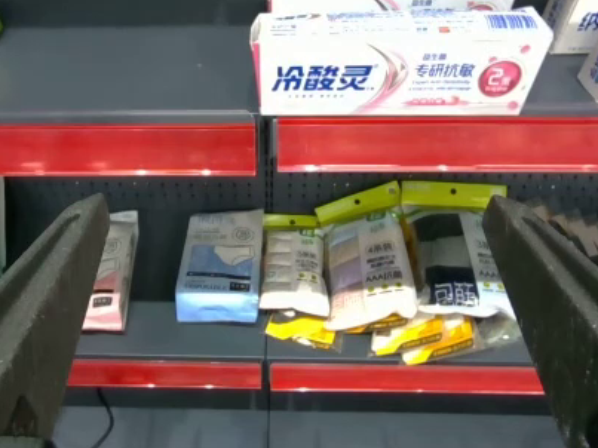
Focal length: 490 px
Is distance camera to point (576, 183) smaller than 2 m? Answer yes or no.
Yes
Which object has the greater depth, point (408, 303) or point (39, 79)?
Point (408, 303)
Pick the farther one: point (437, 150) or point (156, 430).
Point (156, 430)
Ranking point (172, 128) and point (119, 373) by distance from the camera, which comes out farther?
Point (119, 373)
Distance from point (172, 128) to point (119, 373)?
0.463 m
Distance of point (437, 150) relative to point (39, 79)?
0.317 m
